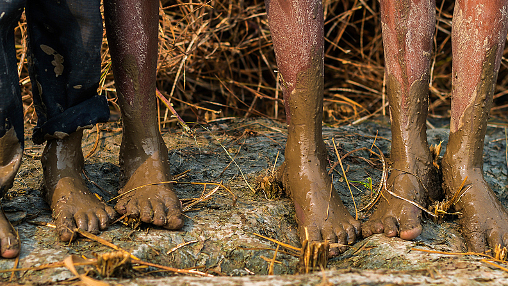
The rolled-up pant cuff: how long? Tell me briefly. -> Estimated 12.5 centimetres.
